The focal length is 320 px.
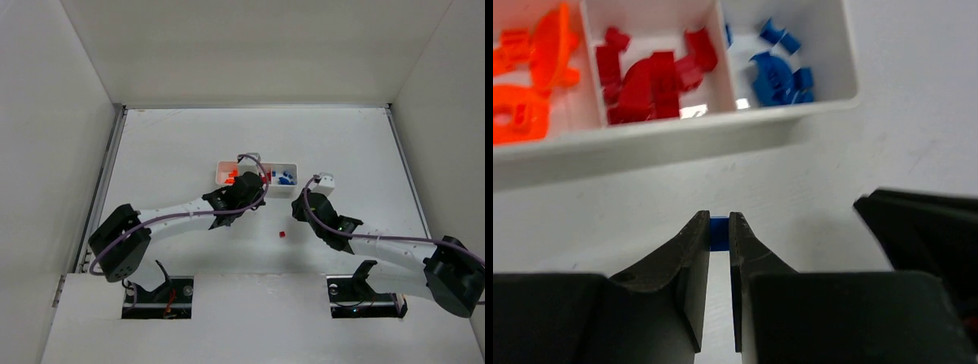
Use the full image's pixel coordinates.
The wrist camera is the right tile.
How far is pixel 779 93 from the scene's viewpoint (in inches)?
9.91

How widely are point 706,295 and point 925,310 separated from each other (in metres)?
0.231

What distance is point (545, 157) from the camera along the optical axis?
217 mm

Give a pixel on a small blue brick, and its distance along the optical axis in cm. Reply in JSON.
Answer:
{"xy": [719, 222], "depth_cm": 14.6}

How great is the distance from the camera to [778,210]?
0.268 meters

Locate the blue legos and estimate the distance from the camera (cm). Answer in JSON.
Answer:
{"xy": [779, 70], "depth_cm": 25.0}

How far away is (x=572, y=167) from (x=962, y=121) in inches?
15.10

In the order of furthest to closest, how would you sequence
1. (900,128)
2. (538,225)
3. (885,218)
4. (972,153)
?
(972,153), (900,128), (538,225), (885,218)

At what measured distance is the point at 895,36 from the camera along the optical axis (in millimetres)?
319

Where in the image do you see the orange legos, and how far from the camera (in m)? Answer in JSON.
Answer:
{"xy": [520, 98], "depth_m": 0.203}

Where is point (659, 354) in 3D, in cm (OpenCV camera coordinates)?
(-1.4, 3.3, 6.0)

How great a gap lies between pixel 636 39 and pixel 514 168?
0.407ft

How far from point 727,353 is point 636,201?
13.8 cm

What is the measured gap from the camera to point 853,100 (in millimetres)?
222

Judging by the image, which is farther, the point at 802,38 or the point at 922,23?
the point at 922,23

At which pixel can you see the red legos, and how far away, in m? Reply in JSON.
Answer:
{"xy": [649, 78], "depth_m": 0.212}

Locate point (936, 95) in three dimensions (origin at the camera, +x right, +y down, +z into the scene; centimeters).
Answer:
(21.3, -9.1, 33.2)

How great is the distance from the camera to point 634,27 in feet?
0.751

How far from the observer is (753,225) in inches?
10.26

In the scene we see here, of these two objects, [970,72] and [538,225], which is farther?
[970,72]

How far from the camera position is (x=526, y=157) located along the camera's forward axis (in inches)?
8.39

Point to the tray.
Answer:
[678, 135]
